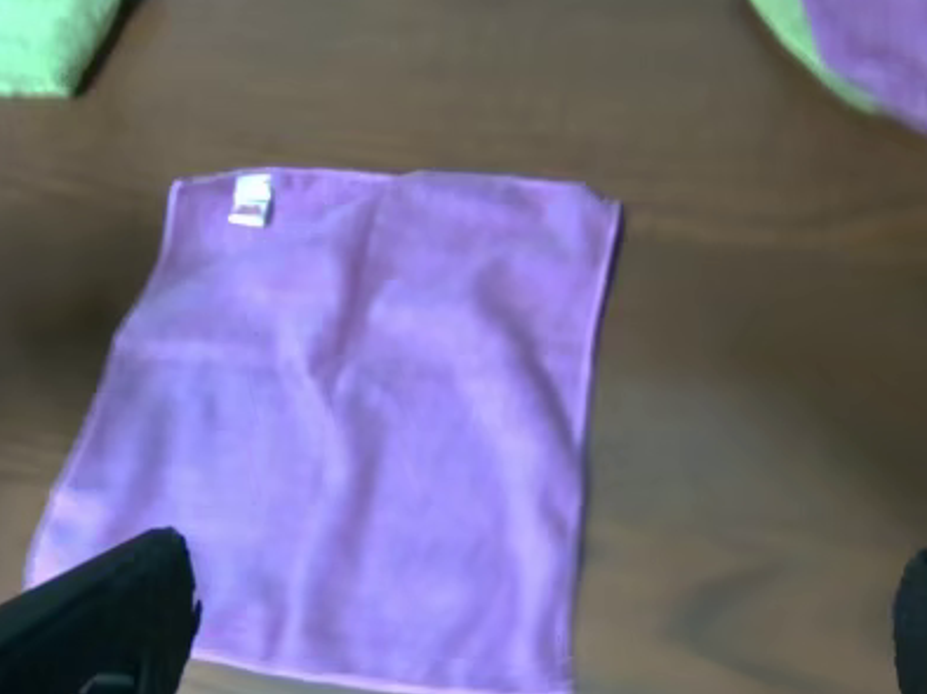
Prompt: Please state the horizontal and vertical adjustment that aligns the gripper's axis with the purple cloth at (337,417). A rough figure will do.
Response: Left by 4 inches, down by 6 inches.

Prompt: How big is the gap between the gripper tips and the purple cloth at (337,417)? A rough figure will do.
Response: About 13 inches.

